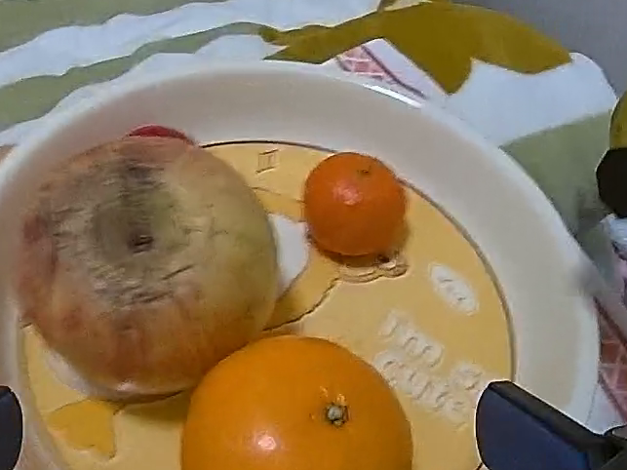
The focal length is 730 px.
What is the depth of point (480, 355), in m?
0.232
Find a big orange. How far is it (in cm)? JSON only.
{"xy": [296, 451], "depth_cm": 15.8}
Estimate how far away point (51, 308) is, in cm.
18.0
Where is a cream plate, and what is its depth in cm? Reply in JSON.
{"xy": [553, 219], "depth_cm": 23.5}
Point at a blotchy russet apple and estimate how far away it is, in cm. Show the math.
Pixel: (143, 264)
Endpoints: (55, 353), (236, 172)
Size in the image = sqrt((236 - 55)^2 + (353 - 172)^2) = 256 px
Actual size: about 6.8 cm
Distance from the camera = focal length * actual size / size in the image = 730 * 6.8 / 256 = 19.4 cm
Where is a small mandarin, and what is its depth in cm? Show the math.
Pixel: (355, 204)
Endpoints: (303, 209), (408, 209)
Size in the image = 408 - 303 = 105 px
Actual size: about 3.6 cm
Distance from the camera = focal length * actual size / size in the image = 730 * 3.6 / 105 = 25.0 cm
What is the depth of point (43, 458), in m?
0.192
